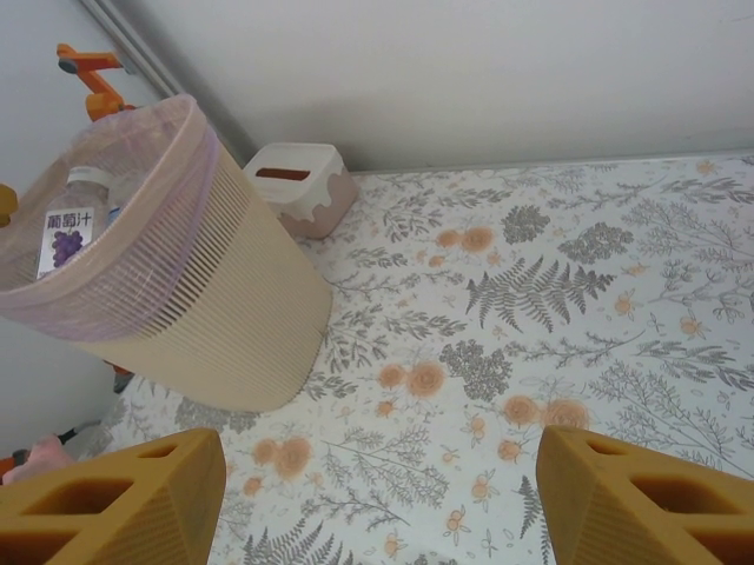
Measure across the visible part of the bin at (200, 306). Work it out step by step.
Physical size ≈ 36.4 cm
Edge pixels: (60, 157), (244, 410)
Apparent size = √((244 - 60)² + (410 - 157)²) = 313 px
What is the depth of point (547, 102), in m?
0.59
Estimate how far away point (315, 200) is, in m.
0.68
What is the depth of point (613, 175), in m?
0.55
